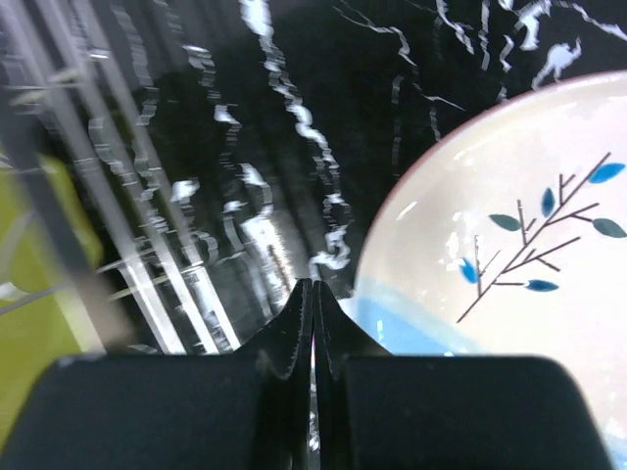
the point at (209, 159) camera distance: 20.4 cm
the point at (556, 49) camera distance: 16.0 cm
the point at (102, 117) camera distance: 21.2 cm
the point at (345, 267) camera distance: 20.3 cm
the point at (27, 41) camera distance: 21.1 cm
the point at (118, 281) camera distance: 23.6 cm
